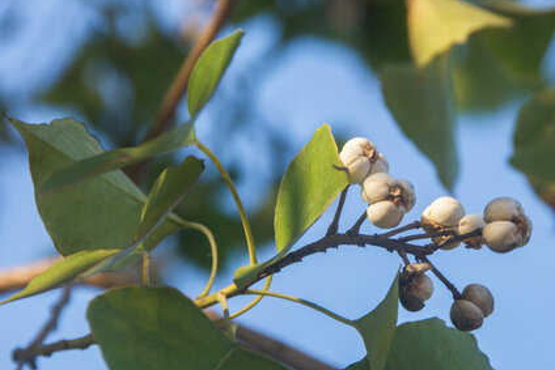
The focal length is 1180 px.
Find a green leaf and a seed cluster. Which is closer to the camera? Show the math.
Green leaf: at (85, 199), depth ≈ 23.3 cm
Seed cluster: at (436, 228), depth ≈ 21.1 cm
Compare the depths: 21.1 < 23.3
Answer: seed cluster
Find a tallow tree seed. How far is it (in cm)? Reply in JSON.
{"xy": [358, 158], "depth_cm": 21.1}
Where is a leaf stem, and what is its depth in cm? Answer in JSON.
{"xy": [303, 303], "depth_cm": 21.0}
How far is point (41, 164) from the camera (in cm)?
22.2
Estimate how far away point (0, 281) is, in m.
0.330
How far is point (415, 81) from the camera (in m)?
0.317
